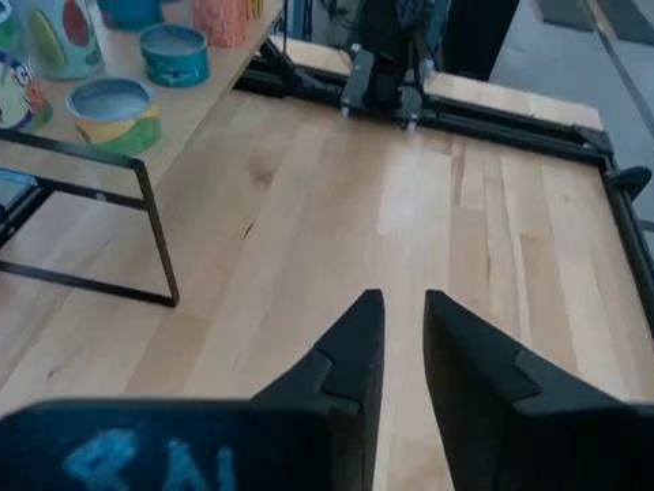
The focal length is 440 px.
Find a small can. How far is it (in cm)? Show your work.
Pixel: (172, 42)
Opposite edges: (145, 57), (206, 52)
Size in the image = √((206 - 145)² + (57 - 52)²) = 61 px
Physical size ≈ 5.5 cm
Depth = focal length × physical size / size in the image = 440 × 5.5 / 61 = 39.7 cm
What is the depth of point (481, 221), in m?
0.588
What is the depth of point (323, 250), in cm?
51.5
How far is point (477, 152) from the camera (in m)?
0.689
